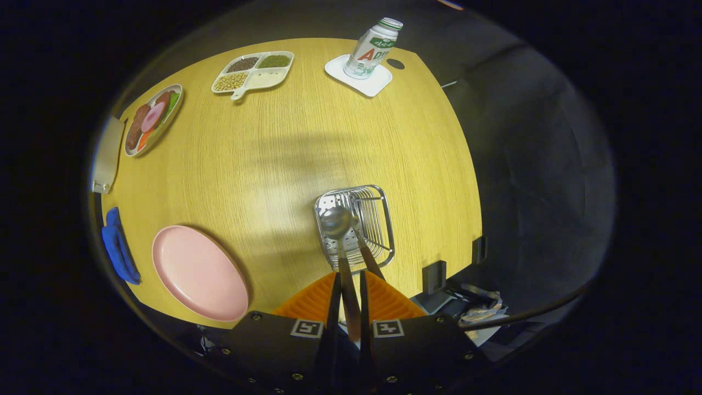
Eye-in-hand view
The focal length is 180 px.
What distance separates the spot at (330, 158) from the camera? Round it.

28 centimetres

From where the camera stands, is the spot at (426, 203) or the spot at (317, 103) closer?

The spot at (317, 103)

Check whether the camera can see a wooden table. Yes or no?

Yes

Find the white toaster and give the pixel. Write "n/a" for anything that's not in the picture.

n/a

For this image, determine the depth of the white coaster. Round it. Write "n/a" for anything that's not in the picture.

31 centimetres

